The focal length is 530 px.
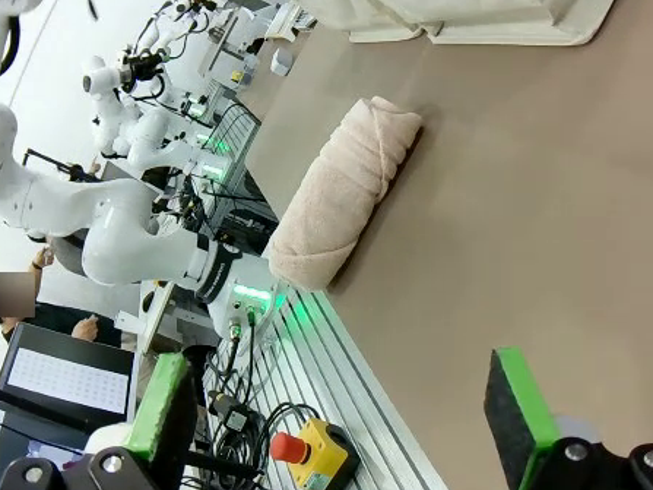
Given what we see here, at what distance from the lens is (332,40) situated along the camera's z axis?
983mm

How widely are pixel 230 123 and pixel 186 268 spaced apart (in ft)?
5.48

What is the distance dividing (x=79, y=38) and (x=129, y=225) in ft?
15.31

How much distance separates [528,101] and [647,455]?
37.4 centimetres

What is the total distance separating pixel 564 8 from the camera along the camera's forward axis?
35.7 cm

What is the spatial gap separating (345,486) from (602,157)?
529 millimetres

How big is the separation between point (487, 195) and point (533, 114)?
77mm

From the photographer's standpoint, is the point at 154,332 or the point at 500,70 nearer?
the point at 500,70

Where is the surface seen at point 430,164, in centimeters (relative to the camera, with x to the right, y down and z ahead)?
(10.1, -7.8, 50.5)

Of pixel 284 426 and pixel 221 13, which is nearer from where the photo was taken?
pixel 284 426

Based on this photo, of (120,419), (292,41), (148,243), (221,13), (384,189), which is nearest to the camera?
(384,189)

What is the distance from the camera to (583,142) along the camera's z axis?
339 mm

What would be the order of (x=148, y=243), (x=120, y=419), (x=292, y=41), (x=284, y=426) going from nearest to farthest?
(x=284, y=426) < (x=148, y=243) < (x=120, y=419) < (x=292, y=41)

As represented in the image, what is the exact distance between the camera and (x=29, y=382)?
1115mm

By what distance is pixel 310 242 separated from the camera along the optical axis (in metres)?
0.54

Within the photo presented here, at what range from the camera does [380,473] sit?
1.971ft

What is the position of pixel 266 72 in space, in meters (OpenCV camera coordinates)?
(-0.269, -0.758, 2.247)

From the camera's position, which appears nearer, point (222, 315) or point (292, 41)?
point (222, 315)

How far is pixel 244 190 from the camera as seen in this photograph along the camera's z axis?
2.05 metres

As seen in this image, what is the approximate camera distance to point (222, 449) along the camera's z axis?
0.97m

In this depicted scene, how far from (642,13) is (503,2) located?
0.371 ft

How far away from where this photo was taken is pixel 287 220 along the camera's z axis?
1.828 ft

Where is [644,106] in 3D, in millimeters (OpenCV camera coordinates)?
(210, -91, 298)
